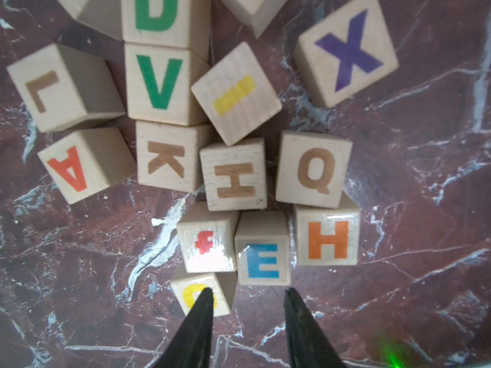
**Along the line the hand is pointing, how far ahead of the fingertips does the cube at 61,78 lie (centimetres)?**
4.1

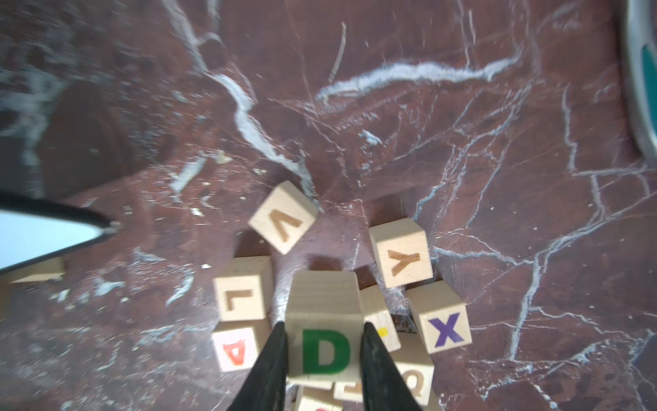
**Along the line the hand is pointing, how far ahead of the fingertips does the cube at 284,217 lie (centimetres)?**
5.9

